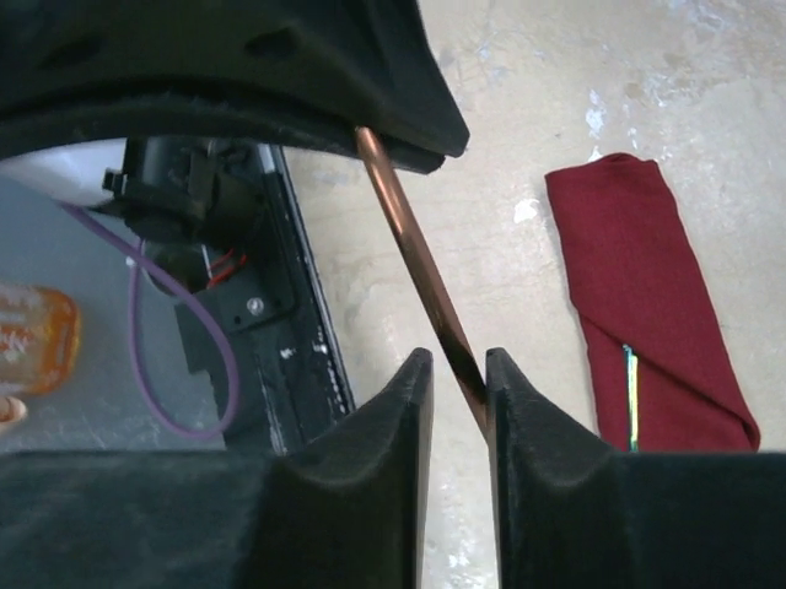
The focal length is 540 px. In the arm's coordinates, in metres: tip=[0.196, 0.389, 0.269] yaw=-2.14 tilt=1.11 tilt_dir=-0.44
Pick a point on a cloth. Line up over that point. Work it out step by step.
Cloth: pixel (640, 300)
Spot straight below the gripper: (458, 357)
Error right in the picture ≈ 0.064 m
Error up in the picture ≈ 0.058 m
Picture right, in the arm's axes = (cos(yaw), sin(yaw)) = (cos(-2.14), sin(-2.14)) = (-0.539, -0.842)
Picture up, in the arm's axes = (-sin(yaw), cos(yaw)) = (0.842, -0.539)
Move = error right × picture right + error up × picture up = 0.064 × (-0.539, -0.842) + 0.058 × (0.842, -0.539) = (0.014, -0.085) m
Goal = tip + move = (0.196, 0.389) + (0.014, -0.085) = (0.210, 0.304) m
Length of the move = √(0.014² + (-0.085)²) = 0.086 m
Lined up to begin with (within 0.02 m)? 0.086 ≥ 0.02, so no
